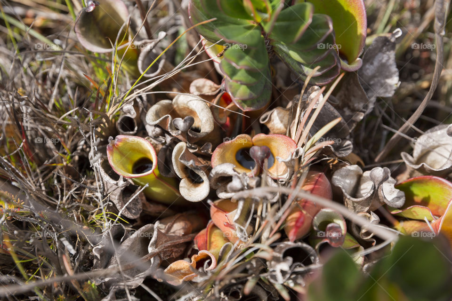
[INFO] the thin stick at (324, 203) vs the curled dried leaf at (367, 188) farther: The curled dried leaf
[INFO] Euclidean point (379, 135)–the green leaf at (312, 51): 0.19 m
[INFO] straight-line distance the thin stick at (324, 203) to the curled dried leaf at (367, 188): 0.11 m
[INFO] depth order point (379, 135) vs point (416, 194) - farther: Point (379, 135)
[INFO] distance from camera to the green leaf at (312, 51): 0.35 m
[INFO] point (155, 96) depth (from camera): 0.45 m
[INFO] point (141, 102) distance from lens: 0.43 m
